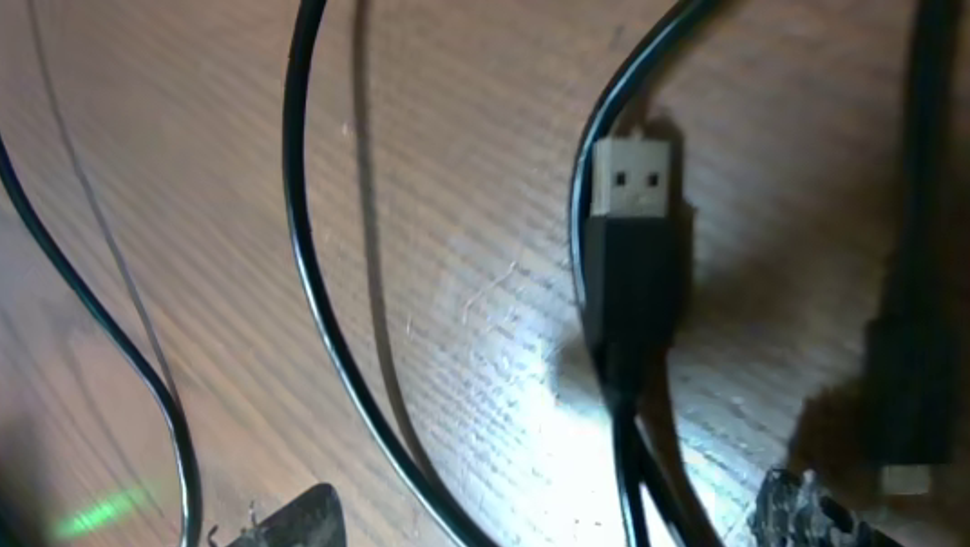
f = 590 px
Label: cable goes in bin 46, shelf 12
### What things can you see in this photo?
Black cables, some with plugs on their ends, lie on a wooden surface, with dark gripper tips at the bottom edge.

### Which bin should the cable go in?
Bin 46.

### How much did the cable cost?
Can't tell from the photo.

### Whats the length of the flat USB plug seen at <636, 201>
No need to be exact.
5cm end to end.

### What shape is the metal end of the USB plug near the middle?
It is a flat rectangle with two small square holes.

